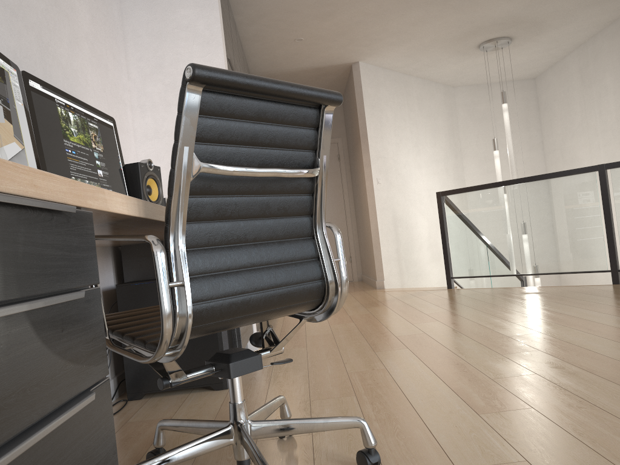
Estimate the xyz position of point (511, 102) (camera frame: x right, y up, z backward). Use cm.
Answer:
(300, 194, -799)

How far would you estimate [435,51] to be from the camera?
629 cm

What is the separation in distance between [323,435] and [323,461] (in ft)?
0.67

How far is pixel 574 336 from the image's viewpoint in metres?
2.70

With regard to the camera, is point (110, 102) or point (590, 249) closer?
point (110, 102)

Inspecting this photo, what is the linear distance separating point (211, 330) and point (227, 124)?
0.47 m

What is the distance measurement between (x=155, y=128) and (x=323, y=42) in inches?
114

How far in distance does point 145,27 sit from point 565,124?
5.98m

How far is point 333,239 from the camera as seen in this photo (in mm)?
7887

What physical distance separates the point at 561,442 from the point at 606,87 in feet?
19.7

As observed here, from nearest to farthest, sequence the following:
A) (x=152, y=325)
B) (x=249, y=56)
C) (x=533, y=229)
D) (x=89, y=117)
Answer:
(x=152, y=325) → (x=89, y=117) → (x=533, y=229) → (x=249, y=56)

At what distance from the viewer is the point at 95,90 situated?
2710mm

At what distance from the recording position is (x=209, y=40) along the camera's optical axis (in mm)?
3320

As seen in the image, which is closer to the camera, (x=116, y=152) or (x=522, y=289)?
(x=116, y=152)

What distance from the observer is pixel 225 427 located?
137 cm

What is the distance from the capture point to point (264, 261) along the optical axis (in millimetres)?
1316

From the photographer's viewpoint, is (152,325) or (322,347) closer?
(152,325)

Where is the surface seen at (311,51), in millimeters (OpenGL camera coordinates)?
(17, 1970, -5853)

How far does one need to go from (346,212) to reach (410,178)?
51.5 inches

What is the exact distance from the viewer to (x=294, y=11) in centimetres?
481

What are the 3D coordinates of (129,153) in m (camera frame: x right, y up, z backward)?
(-1.06, 0.47, -3.17)

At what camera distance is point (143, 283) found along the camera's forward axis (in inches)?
95.5

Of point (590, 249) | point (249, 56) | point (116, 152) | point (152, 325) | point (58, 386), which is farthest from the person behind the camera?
point (249, 56)
